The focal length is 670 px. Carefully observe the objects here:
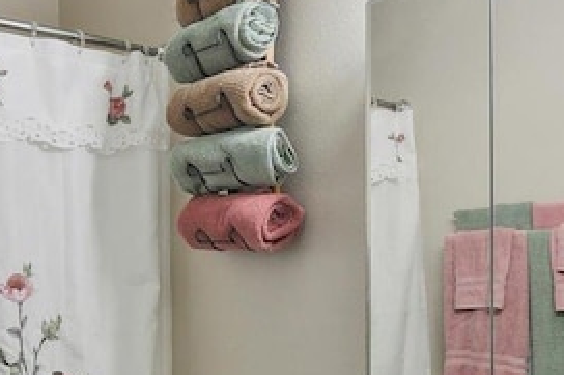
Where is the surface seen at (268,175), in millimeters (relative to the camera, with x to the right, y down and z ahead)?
(-36, -23, 1516)

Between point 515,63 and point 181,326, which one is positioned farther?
point 181,326

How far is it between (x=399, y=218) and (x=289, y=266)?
0.35 m

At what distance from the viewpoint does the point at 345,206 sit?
153 centimetres

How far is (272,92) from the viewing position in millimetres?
1565

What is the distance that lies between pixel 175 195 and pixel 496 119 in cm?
105

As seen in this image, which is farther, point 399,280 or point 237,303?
point 237,303

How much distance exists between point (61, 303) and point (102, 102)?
0.58 m

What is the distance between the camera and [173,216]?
2.05 m

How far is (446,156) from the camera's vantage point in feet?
4.41

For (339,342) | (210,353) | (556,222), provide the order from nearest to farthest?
(556,222) < (339,342) < (210,353)

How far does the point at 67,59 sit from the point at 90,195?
377 millimetres

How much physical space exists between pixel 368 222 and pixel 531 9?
474mm

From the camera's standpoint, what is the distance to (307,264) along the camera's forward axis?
1.60 meters

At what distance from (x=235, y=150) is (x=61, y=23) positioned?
1.45 m

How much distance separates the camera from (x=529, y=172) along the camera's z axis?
123cm

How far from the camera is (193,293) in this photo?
193 cm

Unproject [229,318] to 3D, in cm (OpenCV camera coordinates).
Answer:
(-15, 36, 180)

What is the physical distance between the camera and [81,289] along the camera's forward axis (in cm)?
178

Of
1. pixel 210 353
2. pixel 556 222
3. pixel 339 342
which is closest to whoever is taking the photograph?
pixel 556 222

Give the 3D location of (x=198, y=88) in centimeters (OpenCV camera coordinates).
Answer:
(-21, -23, 161)

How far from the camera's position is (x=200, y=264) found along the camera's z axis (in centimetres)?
191

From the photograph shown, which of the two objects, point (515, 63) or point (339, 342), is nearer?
point (515, 63)
